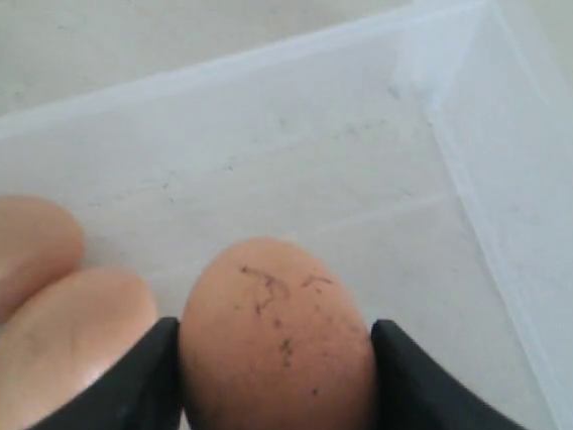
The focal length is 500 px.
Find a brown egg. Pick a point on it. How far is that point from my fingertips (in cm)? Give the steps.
Where the fingertips would meet: at (277, 353), depth ≈ 12.0 cm
Brown egg: at (277, 363), depth ≈ 8.9 cm
Ahead = object depth − fingertip depth = 8.9 − 12.0 = -3.1 cm
Right of the fingertips ≈ 0.0 cm
Down from the fingertips ≈ -0.6 cm
Distance = √(ahead² + right² + down²) = √((-3.1)² + 0.0² + (-0.6)²) = 3.2 cm
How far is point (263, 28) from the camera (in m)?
0.227
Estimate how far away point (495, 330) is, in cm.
17.6
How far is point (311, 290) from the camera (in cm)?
9.8
